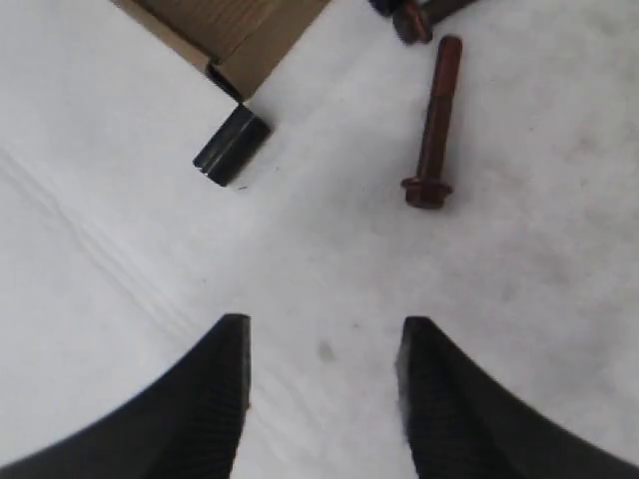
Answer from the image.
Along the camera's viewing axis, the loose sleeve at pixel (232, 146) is 21.1 cm out.
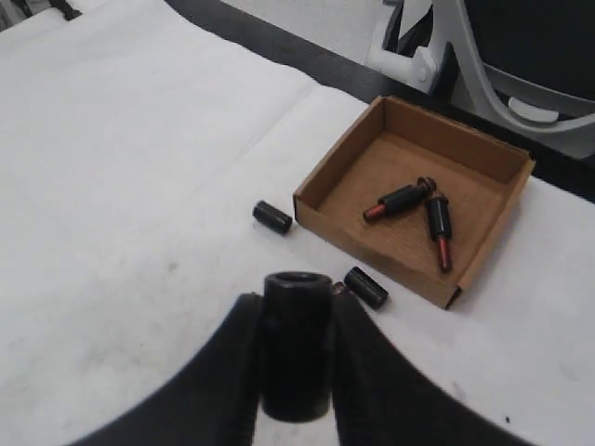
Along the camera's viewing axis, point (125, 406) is 33.1 cm out.
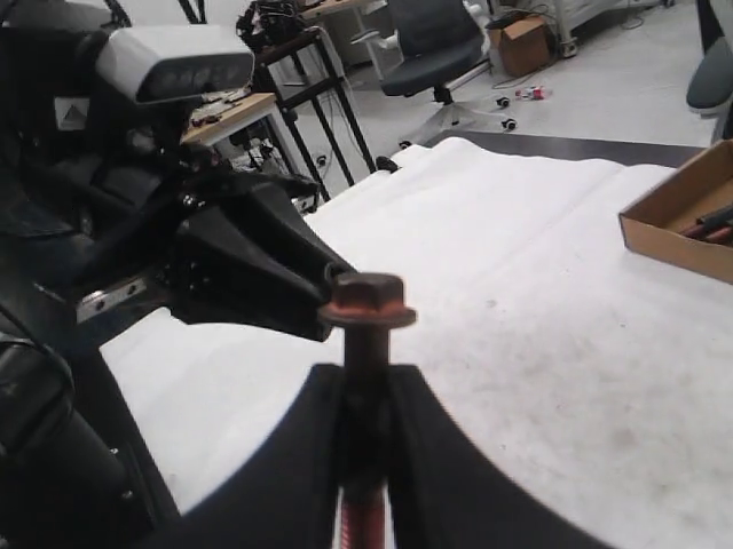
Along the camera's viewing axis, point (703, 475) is 33.7 cm out.
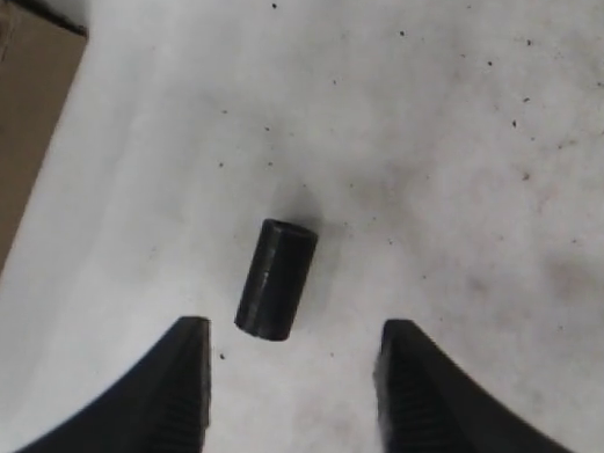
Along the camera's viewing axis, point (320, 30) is 17.9 cm out.
